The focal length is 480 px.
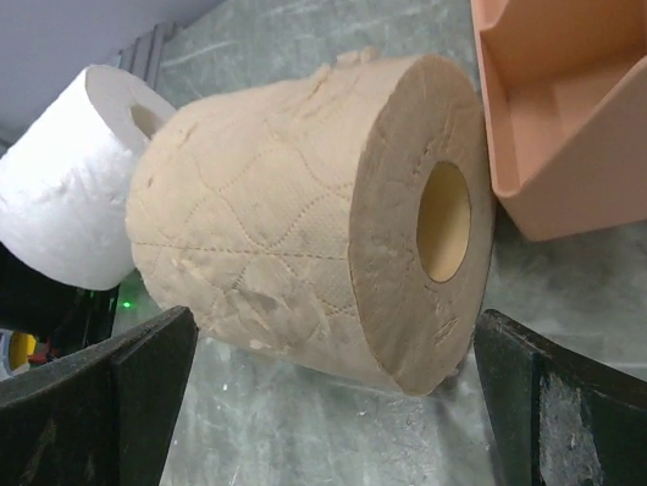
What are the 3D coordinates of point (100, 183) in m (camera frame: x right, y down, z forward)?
(-0.122, -0.032, 0.272)

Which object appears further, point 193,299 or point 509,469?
point 193,299

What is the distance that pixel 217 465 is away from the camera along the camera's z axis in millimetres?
249

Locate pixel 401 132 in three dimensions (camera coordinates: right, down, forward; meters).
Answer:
(0.023, -0.032, 0.140)

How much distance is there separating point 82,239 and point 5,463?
241 mm

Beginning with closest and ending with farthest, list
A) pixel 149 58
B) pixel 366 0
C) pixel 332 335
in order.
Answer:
pixel 332 335
pixel 366 0
pixel 149 58

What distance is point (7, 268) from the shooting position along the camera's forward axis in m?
0.323

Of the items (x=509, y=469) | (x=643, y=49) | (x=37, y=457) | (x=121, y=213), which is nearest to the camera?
(x=37, y=457)

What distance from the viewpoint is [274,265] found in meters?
0.142

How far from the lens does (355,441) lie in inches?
8.25

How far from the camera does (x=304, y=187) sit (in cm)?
13.5

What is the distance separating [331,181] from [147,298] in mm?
253

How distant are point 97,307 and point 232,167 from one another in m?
0.255

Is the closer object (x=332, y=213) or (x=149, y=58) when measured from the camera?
(x=332, y=213)

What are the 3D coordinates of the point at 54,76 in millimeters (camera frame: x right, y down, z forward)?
(-308, -191, 571)

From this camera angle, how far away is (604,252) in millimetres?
179

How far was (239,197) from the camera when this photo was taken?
5.94 inches

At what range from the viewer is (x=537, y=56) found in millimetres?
208

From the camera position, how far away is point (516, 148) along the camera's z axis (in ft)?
0.705

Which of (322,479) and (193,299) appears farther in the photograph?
(322,479)

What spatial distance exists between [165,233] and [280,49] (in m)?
0.240

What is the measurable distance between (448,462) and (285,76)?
0.903ft

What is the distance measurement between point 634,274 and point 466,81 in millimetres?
94
